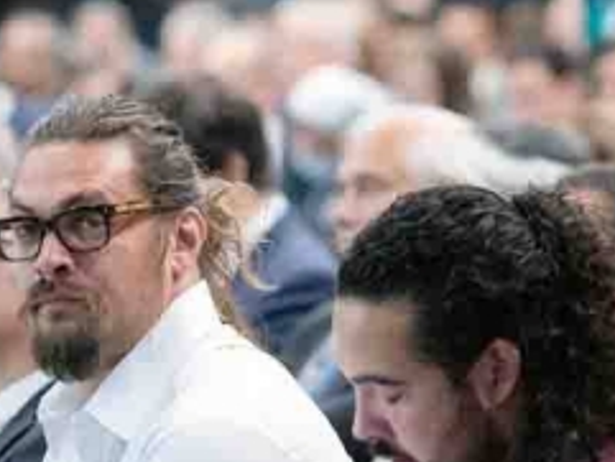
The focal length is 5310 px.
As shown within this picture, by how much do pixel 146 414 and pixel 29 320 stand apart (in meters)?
0.20

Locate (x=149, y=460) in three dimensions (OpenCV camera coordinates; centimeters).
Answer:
(-18, 26, 590)

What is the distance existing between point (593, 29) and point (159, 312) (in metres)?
12.6

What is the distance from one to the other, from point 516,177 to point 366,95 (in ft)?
15.7

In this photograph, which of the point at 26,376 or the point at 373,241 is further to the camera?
the point at 26,376

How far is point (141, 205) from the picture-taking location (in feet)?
20.5

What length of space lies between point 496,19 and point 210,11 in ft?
16.2

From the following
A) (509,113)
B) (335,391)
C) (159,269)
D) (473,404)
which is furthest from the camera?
(509,113)

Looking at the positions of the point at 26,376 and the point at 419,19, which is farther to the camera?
the point at 419,19

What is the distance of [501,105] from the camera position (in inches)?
714

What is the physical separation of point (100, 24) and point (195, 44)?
3.53 metres

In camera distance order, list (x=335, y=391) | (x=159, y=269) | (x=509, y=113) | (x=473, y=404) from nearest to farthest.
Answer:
(x=473, y=404)
(x=159, y=269)
(x=335, y=391)
(x=509, y=113)

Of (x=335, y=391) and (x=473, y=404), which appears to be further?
(x=335, y=391)

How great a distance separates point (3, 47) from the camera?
21848 millimetres

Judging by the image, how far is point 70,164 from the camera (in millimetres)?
6255

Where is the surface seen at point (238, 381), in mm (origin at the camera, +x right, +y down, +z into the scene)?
(-78, 171, 6039)

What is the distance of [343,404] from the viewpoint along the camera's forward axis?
341 inches

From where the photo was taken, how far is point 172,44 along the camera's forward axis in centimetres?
2263

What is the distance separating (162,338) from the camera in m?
6.15

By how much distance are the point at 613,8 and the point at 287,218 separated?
26.6 ft

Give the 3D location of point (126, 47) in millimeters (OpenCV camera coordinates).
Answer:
(-861, -874, 25223)

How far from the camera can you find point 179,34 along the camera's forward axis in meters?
22.4

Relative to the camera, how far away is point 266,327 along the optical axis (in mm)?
9792
